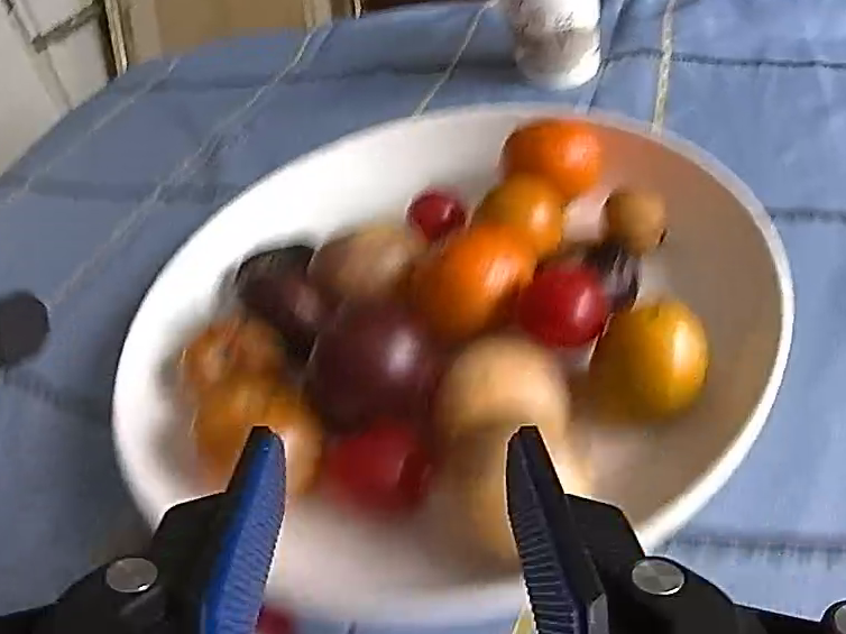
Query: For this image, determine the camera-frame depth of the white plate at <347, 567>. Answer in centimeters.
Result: The depth is 19.7 cm.
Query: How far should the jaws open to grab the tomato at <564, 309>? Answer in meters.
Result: About 0.027 m.
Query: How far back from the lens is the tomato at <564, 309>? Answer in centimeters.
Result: The tomato at <564, 309> sits about 21.3 cm away.
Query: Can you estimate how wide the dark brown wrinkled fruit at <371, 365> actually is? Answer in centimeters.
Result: It's about 4.2 cm across.
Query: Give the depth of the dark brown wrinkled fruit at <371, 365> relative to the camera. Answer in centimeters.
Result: The dark brown wrinkled fruit at <371, 365> sits about 20.3 cm away.
